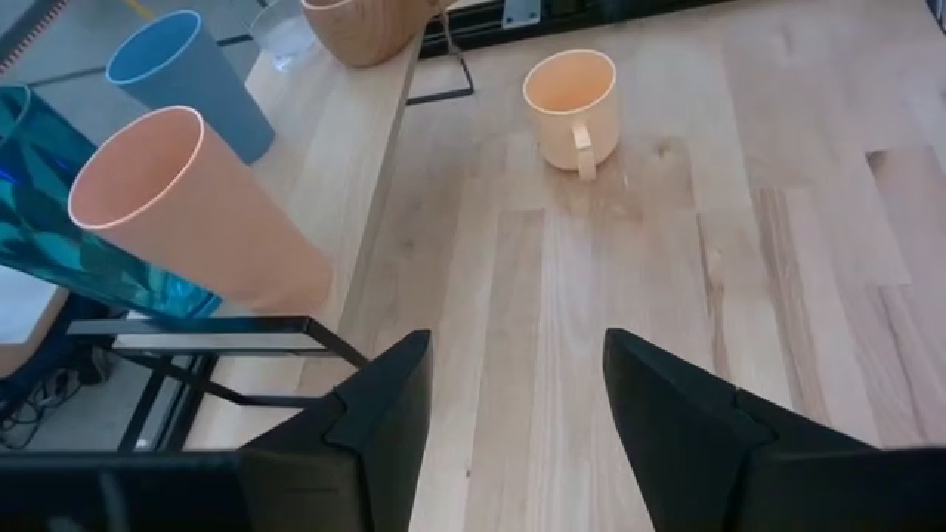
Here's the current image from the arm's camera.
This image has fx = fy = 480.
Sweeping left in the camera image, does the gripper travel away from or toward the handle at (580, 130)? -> away from
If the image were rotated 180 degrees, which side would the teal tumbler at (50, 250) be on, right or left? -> right
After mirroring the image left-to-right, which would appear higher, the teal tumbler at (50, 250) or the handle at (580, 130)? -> the handle
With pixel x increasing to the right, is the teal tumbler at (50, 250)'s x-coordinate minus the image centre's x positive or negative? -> negative
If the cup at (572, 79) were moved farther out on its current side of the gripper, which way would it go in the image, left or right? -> right
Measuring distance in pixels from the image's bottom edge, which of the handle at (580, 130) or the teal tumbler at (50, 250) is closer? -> the teal tumbler
